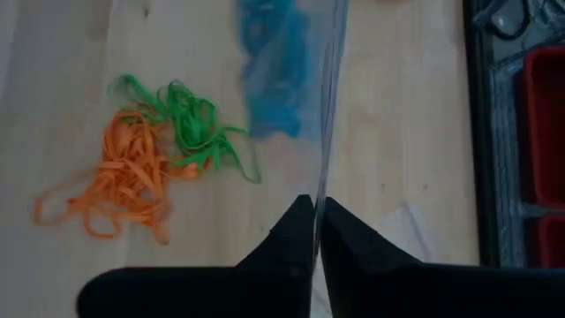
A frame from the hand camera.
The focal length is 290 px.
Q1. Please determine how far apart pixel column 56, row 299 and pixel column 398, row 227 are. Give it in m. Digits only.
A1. 0.397

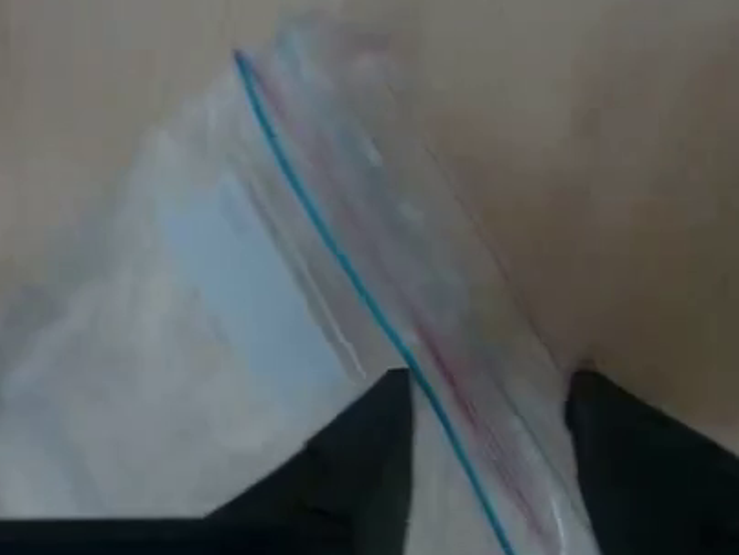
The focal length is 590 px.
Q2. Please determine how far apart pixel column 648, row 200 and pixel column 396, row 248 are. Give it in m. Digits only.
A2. 0.044

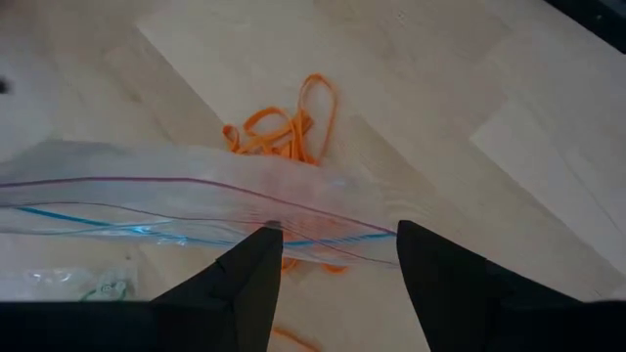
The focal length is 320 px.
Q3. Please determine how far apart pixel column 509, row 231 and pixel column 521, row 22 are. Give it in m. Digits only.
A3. 0.161

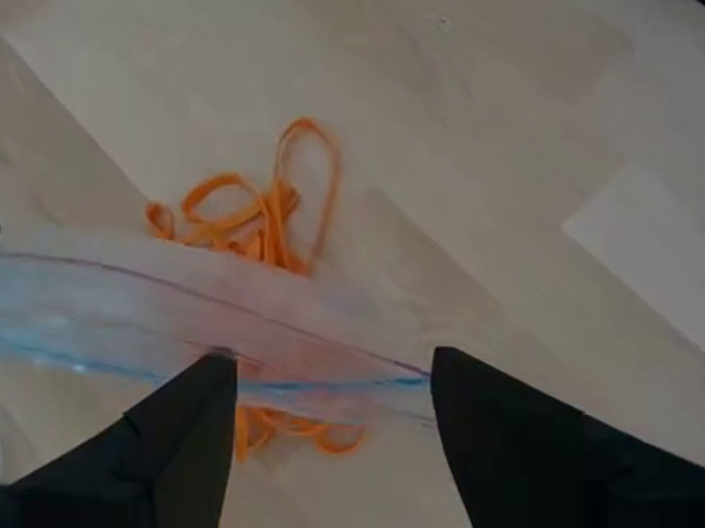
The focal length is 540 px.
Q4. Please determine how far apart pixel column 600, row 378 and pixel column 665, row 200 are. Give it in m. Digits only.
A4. 0.083

